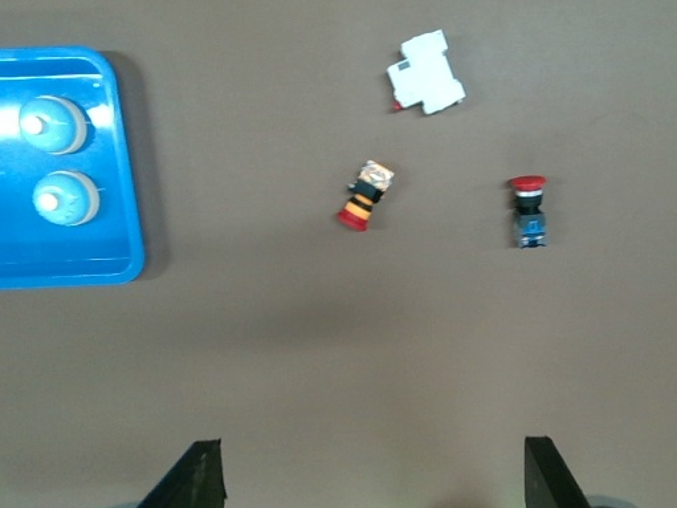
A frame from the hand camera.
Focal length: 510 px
To grasp the white breaker near (424, 73), what opening width is needed?
[a] 131 mm
[b] 31 mm
[c] 64 mm
[d] 15 mm
[c]
